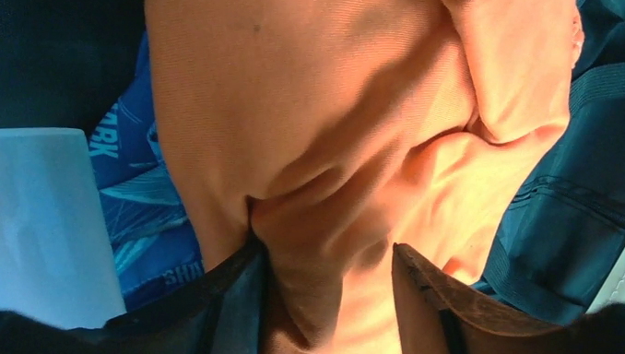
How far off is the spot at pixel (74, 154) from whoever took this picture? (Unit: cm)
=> Roughly 10.3cm.
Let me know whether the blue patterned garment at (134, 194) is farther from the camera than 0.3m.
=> No.
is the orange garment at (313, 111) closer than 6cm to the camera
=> No.
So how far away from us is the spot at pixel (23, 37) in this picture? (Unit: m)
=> The camera is 0.104m from the spot at pixel (23, 37).
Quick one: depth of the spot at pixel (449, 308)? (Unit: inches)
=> Estimated at 3.0in.
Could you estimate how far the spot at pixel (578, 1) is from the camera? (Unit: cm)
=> The depth is 19.6cm.
